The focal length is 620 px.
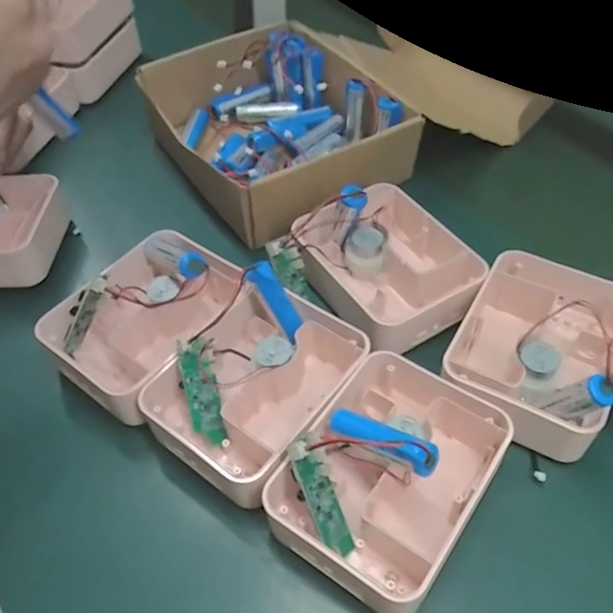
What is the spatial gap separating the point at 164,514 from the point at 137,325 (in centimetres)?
12.9

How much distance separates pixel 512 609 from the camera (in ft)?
1.105

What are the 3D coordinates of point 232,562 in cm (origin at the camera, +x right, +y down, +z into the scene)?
(-4.4, 15.1, 36.7)

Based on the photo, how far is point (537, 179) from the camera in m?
0.597

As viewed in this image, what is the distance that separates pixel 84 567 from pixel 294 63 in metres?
0.467

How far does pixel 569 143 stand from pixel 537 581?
44.9cm

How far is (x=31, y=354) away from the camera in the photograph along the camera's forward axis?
0.450 metres

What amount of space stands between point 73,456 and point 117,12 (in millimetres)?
492

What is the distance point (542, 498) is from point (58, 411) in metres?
0.319

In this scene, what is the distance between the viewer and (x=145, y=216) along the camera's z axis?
2.247 feet

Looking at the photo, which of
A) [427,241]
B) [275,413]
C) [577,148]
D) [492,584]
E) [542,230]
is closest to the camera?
[492,584]

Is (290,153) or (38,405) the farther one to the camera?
(290,153)

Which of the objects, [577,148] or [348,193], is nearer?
[348,193]

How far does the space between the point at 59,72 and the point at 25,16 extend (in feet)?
0.941

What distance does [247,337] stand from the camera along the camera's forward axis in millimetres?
445

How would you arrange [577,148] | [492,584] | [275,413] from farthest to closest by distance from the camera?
1. [577,148]
2. [275,413]
3. [492,584]

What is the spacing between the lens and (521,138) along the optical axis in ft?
2.062

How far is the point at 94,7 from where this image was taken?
63.6 cm

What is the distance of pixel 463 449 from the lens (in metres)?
0.389

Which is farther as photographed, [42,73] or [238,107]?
[238,107]

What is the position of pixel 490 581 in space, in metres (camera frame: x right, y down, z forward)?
(0.102, 0.153, 0.347)

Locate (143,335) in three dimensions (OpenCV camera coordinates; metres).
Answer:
(-0.116, 0.021, 0.443)

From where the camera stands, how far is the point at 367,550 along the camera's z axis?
35.3cm
